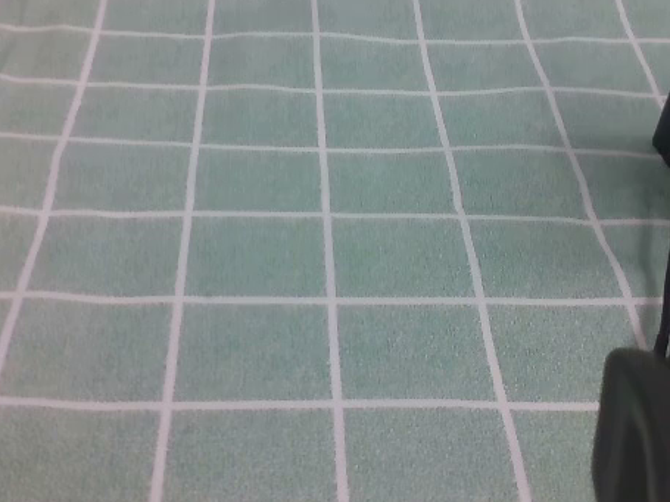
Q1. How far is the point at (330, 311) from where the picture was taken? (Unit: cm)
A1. 27.8

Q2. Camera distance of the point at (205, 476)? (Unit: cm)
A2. 23.6

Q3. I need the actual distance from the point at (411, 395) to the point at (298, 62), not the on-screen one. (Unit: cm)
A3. 17.5

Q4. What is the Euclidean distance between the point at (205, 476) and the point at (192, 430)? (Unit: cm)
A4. 1.5

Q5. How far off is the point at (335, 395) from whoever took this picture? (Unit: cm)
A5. 25.6

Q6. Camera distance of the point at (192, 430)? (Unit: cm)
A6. 24.5

